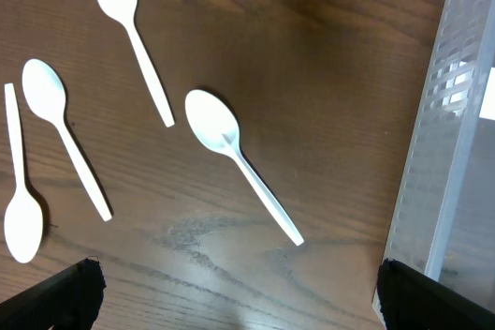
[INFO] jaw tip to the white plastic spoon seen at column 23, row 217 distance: 10.7 inches
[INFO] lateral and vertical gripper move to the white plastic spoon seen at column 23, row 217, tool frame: left 7.8 inches and down 3.6 inches
